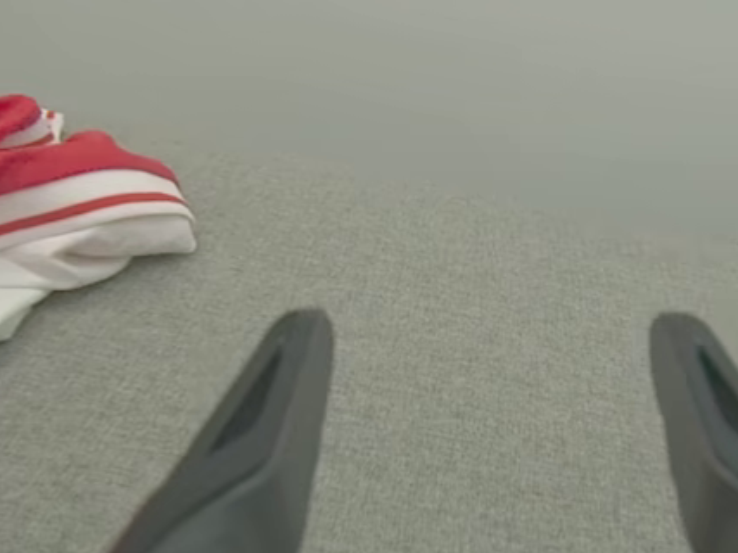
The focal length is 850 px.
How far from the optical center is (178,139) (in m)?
0.440

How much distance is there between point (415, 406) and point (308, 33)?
19.75 inches

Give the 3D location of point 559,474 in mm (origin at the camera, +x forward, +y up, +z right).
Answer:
(252, -61, 57)

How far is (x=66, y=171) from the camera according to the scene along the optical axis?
0.942ft

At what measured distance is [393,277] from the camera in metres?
0.340

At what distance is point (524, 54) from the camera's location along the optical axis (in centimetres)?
67.3

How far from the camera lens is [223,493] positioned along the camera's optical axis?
3.15 inches

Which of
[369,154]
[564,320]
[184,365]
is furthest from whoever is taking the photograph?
[369,154]

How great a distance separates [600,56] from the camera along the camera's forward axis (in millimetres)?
660

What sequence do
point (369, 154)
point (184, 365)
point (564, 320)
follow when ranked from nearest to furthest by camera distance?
point (184, 365) < point (564, 320) < point (369, 154)

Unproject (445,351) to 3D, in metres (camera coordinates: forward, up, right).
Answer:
(0.298, -0.027, 0.027)

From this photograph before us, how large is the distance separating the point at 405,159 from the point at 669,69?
9.30 inches

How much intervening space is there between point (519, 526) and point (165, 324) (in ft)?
0.452

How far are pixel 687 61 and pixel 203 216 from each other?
44.6 cm

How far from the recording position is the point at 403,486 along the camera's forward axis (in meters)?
0.244

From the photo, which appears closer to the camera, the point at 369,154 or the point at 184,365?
the point at 184,365

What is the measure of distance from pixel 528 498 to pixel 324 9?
538 millimetres

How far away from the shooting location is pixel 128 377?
0.901 feet

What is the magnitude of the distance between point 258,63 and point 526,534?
575 mm

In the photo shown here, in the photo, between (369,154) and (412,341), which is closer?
(412,341)

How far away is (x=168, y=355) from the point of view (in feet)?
0.934

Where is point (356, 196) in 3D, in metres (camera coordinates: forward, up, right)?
(0.405, 0.037, -0.005)
